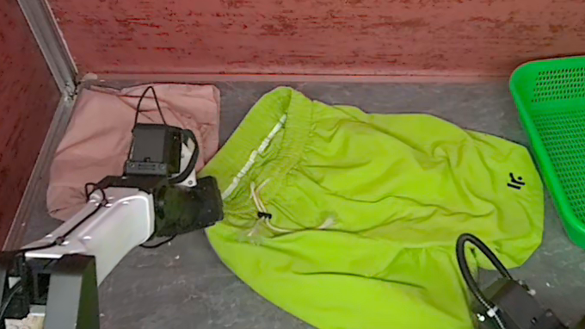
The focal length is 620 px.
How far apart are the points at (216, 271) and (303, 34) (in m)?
0.477
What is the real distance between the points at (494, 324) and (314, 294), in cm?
32.4
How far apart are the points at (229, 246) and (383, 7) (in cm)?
50.2
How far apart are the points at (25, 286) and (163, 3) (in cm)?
71.2
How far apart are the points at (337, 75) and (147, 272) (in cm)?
53.9
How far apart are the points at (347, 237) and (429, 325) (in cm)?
18.0
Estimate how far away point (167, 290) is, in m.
0.954
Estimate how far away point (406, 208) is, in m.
1.011
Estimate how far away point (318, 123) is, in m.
1.142
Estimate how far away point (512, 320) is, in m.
0.677
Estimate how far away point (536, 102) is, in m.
1.182
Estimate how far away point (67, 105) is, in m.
1.262
